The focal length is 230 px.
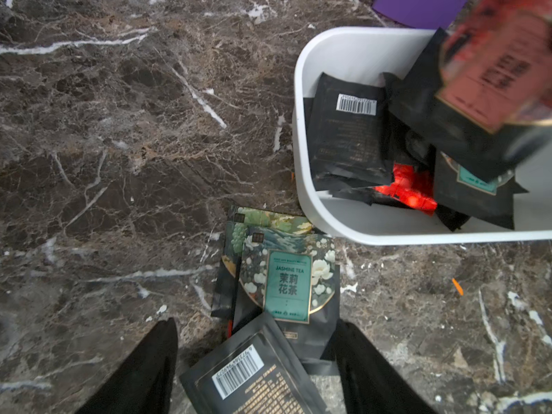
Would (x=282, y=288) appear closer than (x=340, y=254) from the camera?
Yes

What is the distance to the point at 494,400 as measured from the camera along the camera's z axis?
212 mm

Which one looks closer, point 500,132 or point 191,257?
point 500,132

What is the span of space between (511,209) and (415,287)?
9.2cm

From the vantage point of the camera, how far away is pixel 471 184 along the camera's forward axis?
0.193m

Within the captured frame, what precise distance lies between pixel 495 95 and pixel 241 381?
0.230m

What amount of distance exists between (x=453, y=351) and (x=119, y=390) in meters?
0.259

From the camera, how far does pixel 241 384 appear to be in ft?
0.549

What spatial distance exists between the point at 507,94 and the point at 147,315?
0.272 metres

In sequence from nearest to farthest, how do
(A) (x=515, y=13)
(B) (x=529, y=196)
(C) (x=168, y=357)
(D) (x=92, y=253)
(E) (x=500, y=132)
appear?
1. (C) (x=168, y=357)
2. (A) (x=515, y=13)
3. (E) (x=500, y=132)
4. (D) (x=92, y=253)
5. (B) (x=529, y=196)

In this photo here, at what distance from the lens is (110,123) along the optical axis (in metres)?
0.211

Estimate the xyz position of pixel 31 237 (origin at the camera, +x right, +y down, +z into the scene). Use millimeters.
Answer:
(-205, 24, 182)

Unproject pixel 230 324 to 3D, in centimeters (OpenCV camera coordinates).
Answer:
(-3.8, 8.9, 19.0)

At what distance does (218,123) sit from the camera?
0.742 ft

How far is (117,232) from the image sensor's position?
0.193 m

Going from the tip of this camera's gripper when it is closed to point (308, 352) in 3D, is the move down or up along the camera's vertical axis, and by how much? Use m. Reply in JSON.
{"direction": "down", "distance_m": 0.055}

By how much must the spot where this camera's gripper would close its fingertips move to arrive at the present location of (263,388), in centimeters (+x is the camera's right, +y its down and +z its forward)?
(-0.3, 7.3, 7.3)

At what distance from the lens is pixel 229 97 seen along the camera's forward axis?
9.20 inches

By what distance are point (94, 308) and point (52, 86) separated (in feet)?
0.665

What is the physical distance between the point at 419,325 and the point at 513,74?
0.184m

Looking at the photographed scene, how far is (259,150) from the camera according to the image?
0.743 feet

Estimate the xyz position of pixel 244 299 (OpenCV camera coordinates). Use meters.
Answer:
(-0.026, 0.068, 0.183)

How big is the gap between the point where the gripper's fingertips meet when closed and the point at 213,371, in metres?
0.102

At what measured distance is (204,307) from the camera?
7.54 inches

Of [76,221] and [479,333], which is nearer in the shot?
[76,221]

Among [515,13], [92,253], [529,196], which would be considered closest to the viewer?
[515,13]

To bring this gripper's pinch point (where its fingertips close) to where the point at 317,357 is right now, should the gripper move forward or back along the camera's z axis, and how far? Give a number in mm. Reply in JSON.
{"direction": "forward", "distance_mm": 85}
